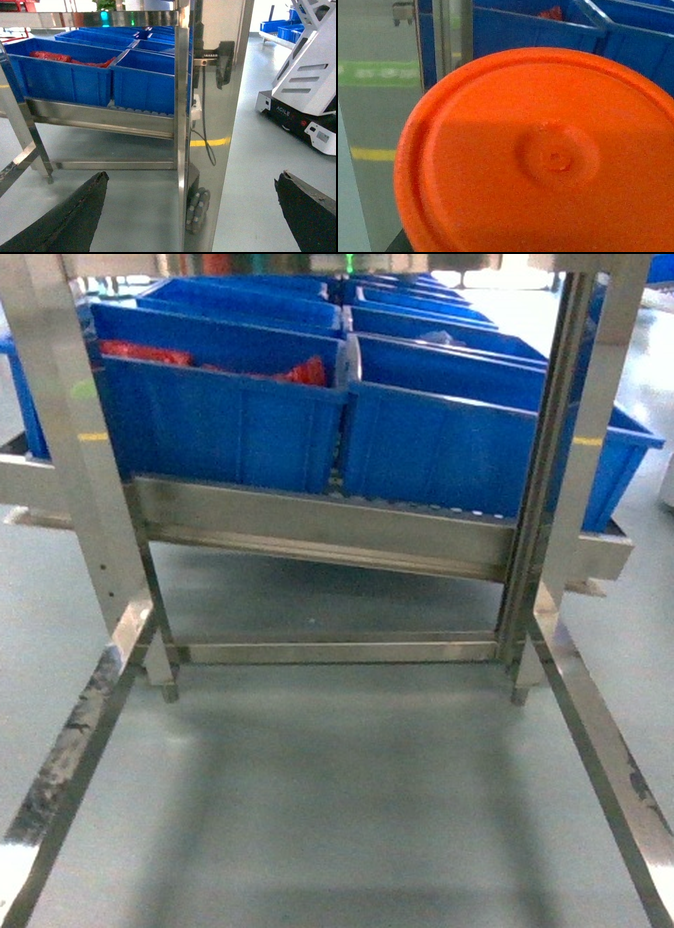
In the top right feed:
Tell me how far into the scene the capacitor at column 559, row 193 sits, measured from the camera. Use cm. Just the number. 6.2
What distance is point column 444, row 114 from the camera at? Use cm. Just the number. 6.3
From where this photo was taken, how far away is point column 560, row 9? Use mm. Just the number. 1065
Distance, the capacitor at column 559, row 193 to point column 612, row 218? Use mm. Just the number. 9
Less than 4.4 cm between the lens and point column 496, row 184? nope
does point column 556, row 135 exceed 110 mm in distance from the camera nope
